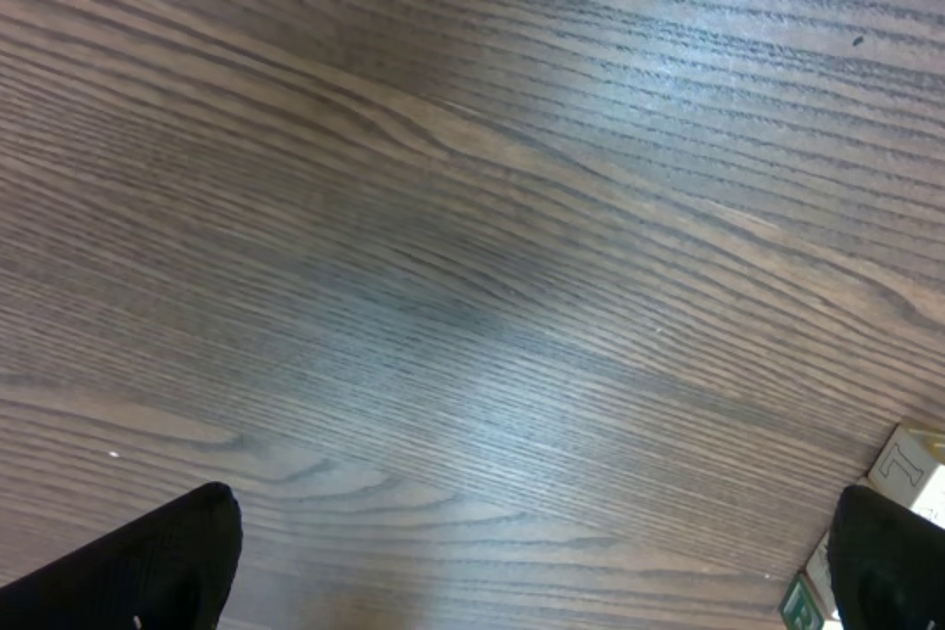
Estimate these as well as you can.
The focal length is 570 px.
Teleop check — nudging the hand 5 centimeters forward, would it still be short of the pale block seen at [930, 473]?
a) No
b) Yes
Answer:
b) Yes
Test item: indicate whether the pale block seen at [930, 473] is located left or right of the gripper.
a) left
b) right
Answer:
b) right
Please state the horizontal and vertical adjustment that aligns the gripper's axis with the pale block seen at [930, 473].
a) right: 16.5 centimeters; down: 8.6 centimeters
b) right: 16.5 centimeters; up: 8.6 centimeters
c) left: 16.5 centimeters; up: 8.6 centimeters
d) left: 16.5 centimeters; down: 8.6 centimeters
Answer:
a) right: 16.5 centimeters; down: 8.6 centimeters
